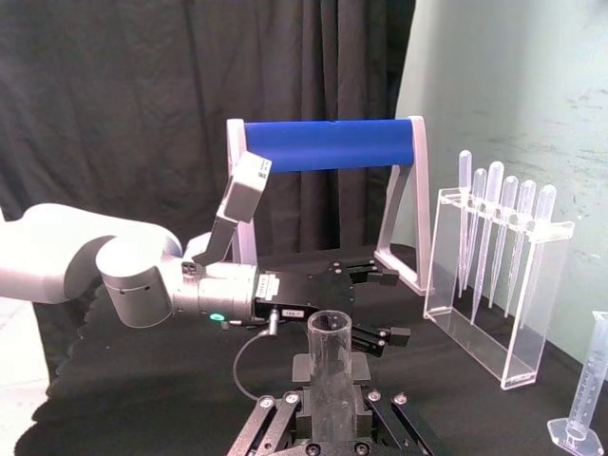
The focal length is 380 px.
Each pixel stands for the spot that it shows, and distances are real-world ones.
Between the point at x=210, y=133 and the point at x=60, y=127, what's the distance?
17.5 inches
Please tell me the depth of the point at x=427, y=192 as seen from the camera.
23.1 inches
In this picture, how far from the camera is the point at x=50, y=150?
44.5 inches
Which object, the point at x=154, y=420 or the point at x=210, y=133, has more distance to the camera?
the point at x=210, y=133
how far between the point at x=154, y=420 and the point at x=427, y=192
18.8 inches
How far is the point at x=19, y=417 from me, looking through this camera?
47.6 inches
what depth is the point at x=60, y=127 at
43.7 inches
